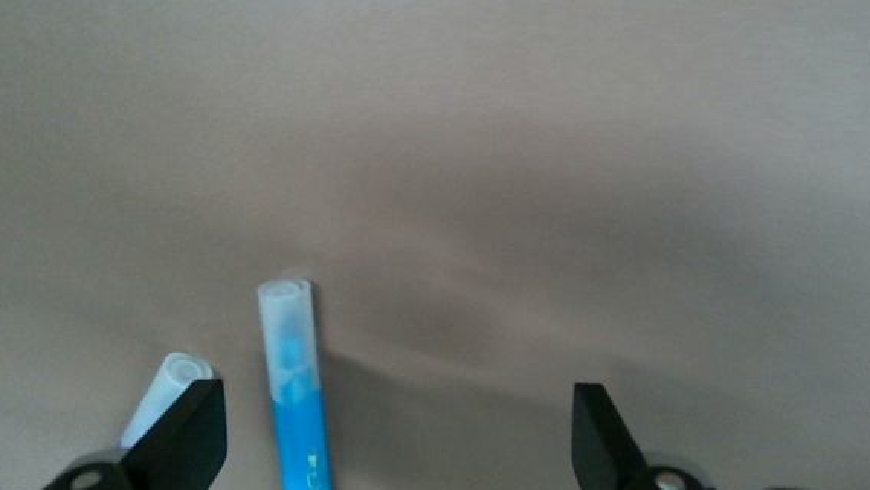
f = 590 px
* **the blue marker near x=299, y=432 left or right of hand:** left
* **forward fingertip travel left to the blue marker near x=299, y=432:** 2.1 centimetres
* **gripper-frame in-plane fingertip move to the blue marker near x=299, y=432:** left: 3.5 centimetres and down: 2.3 centimetres
